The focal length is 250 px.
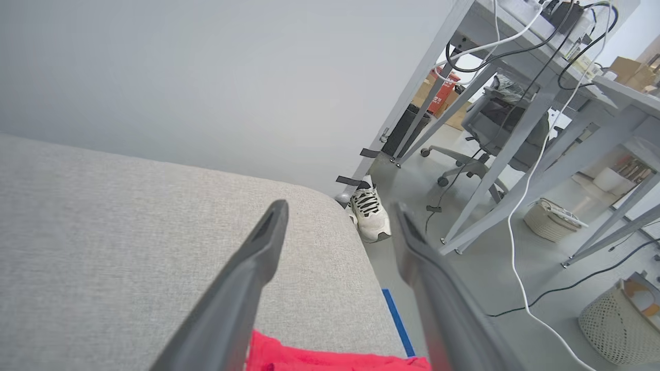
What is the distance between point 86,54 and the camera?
355 millimetres

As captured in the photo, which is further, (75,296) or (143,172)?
(143,172)

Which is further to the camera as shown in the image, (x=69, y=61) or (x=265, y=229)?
(x=69, y=61)

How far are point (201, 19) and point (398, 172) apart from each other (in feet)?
4.618

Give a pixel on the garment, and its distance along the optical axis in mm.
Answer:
(320, 358), 213 mm

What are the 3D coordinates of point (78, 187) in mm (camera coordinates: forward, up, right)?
(247, -3, -253)

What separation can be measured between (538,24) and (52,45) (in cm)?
87.2

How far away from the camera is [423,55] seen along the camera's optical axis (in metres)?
0.437

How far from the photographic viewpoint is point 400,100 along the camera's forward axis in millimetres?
488

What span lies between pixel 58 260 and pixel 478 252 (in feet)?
4.414

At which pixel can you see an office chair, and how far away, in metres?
[495,129], 1.201 metres

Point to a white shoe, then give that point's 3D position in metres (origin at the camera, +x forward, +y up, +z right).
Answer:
(369,211), at (0.860, -0.091, 0.140)

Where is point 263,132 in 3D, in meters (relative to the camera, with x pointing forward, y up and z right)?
(0.479, 0.099, -0.123)

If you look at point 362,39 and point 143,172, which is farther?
point 362,39

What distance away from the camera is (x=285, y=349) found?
0.212 meters

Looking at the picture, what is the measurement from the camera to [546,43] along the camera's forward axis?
1.751 feet

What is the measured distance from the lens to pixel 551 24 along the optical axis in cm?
52.6

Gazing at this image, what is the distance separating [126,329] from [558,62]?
0.908 metres

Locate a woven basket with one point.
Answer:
(619, 325)

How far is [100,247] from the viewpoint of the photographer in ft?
0.707

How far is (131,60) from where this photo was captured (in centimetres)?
37.0
